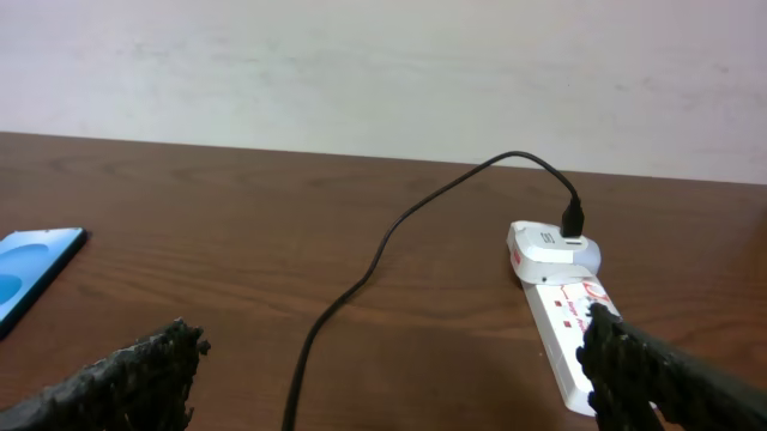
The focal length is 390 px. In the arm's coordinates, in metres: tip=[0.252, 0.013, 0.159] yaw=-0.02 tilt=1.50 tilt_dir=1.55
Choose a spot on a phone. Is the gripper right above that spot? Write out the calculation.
Phone: at (38, 252)
Spot straight below the gripper: below the image
Error right in the image ≈ -0.329 m
Error up in the image ≈ 0.241 m
Image right, in the arm's axes = (cos(yaw), sin(yaw)) = (cos(-0.02), sin(-0.02)) = (1.000, -0.020)
Image up, in the arm's axes = (-sin(yaw), cos(yaw)) = (0.020, 1.000)
Move = error right × image right + error up × image up = -0.329 × (1.000, -0.020) + 0.241 × (0.020, 1.000) = (-0.324, 0.248) m
Target = tip + move = (0.252, 0.013) + (-0.324, 0.248) = (-0.072, 0.261) m
Distance to move = √((-0.324)² + 0.248²) = 0.408 m
Lined up (within 0.02 m)? 0.408 ≥ 0.02, so no
